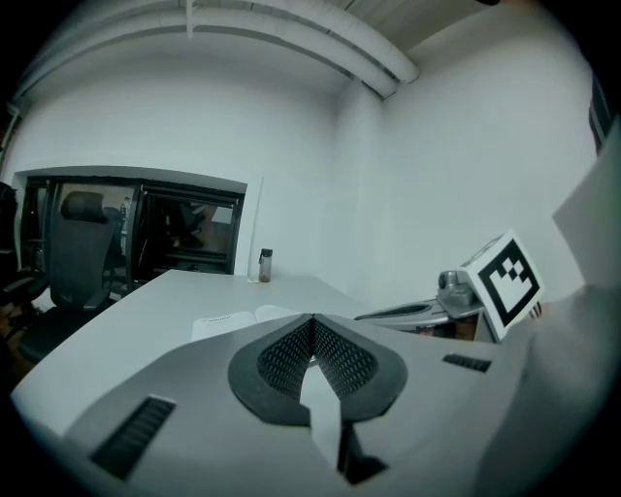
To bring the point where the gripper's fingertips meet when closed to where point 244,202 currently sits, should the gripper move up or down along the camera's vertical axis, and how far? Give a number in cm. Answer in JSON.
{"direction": "up", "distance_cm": 33.5}

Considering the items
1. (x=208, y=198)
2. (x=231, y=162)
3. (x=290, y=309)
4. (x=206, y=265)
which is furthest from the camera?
(x=206, y=265)

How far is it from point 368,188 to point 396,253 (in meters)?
0.431

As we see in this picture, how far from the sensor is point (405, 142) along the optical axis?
0.760m

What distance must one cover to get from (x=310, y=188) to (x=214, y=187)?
0.739 metres

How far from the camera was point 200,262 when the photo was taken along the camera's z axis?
1.092 m

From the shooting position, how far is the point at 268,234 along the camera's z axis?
3.146 ft

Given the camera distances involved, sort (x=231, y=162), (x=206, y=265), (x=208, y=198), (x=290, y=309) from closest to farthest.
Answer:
(x=290, y=309) < (x=231, y=162) < (x=208, y=198) < (x=206, y=265)

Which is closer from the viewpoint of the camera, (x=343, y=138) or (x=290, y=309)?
(x=290, y=309)

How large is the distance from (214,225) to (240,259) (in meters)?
0.488

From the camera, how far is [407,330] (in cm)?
10.8

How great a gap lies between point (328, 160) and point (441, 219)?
93.9 cm

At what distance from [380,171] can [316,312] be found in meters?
0.958

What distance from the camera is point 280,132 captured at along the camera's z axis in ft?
3.078

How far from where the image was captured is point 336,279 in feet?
2.978

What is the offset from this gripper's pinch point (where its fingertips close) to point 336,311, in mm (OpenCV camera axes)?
(94, 217, 467)

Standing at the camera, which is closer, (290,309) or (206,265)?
(290,309)

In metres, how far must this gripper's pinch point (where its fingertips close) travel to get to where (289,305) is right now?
0.510

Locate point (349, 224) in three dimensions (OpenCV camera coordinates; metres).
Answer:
(0.231, -0.132, 0.866)

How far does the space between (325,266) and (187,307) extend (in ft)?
2.702

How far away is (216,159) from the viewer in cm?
77.3

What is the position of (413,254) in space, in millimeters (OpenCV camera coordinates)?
(557, 46, 704)

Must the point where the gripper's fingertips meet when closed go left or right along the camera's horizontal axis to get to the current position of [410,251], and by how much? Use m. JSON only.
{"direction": "right", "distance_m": 0.542}

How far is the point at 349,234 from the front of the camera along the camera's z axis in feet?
2.806

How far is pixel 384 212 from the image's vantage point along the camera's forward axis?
2.951 feet

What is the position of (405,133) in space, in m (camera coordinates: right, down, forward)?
(0.640, -0.775, 0.754)

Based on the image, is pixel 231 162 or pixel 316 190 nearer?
pixel 231 162
